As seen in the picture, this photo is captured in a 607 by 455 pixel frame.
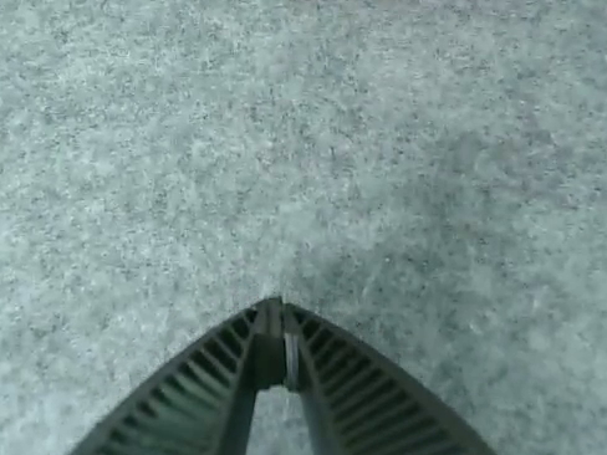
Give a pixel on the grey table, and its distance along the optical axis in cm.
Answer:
[480, 169], 19.1 cm

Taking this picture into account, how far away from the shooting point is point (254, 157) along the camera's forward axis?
7.69 inches

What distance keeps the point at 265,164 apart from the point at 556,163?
0.10m

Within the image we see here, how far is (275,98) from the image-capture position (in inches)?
8.07

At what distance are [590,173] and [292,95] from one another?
10.7 cm

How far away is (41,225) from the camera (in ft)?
0.62

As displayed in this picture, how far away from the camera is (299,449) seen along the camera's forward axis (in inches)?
6.21

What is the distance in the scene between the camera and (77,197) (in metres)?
0.19

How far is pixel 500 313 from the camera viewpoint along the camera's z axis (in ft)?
0.56

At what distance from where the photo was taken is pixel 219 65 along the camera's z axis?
8.35 inches

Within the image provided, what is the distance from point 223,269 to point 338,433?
0.10 meters

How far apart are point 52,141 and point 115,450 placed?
14.5 cm

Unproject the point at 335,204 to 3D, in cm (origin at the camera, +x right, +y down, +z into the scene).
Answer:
(1.1, -0.8, 18.7)

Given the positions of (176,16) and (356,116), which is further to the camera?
(176,16)

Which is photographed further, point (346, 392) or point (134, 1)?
point (134, 1)

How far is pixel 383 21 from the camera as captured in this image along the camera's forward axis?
21.8 centimetres

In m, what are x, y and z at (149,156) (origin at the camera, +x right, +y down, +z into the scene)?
(-0.054, -0.025, 0.197)

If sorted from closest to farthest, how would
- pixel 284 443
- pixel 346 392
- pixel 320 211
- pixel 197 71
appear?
1. pixel 346 392
2. pixel 284 443
3. pixel 320 211
4. pixel 197 71
